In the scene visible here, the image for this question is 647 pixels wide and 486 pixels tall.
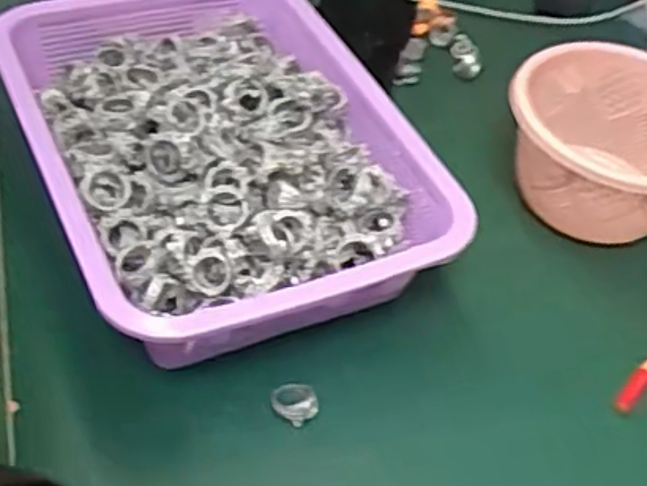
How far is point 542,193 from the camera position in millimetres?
595

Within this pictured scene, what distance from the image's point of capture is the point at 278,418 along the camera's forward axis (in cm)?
49.5

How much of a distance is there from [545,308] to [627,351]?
0.06 metres

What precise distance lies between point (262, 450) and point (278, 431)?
0.01 m

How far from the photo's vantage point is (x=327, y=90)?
588 millimetres

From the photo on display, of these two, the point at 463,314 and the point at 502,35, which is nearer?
the point at 463,314

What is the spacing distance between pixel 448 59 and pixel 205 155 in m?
0.32

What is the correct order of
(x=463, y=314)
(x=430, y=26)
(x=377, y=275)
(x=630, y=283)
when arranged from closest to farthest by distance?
1. (x=377, y=275)
2. (x=463, y=314)
3. (x=630, y=283)
4. (x=430, y=26)

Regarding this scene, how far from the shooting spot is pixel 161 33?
0.64 metres

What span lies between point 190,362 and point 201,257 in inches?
2.38

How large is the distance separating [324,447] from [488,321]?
0.13m

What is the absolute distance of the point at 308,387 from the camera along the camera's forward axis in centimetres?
50.3

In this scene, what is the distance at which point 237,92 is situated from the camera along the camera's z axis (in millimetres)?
570

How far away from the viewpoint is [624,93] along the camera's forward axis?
2.158 ft

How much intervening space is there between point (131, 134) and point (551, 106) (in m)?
0.33

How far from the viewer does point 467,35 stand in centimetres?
79.4

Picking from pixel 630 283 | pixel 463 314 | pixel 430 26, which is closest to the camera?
pixel 463 314

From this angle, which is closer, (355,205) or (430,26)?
(355,205)

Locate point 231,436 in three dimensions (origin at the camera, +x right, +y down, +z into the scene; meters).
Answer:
(-0.052, 0.108, 0.492)

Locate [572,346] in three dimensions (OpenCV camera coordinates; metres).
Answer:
(0.154, 0.064, 0.547)

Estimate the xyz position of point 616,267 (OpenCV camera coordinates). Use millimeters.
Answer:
(204, 17, 614)

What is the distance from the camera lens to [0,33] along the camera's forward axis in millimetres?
567
